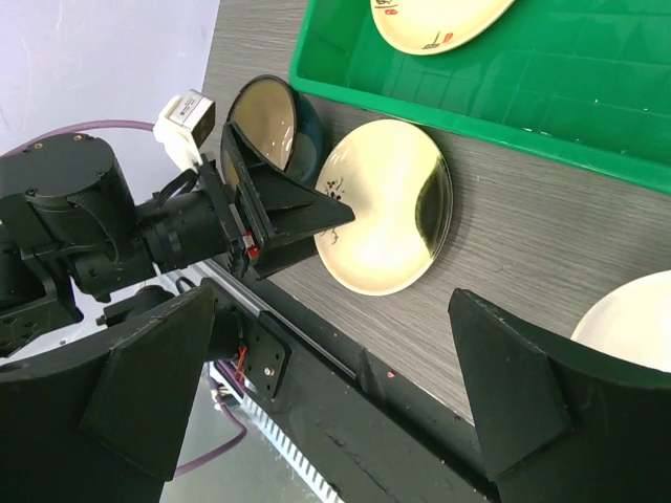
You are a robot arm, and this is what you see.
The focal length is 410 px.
the cream plate at pixel [388, 172] side relative to gripper (left/right)	right
the green plastic bin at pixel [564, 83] vs the bowl at pixel [280, 123] nearest fingers	the green plastic bin
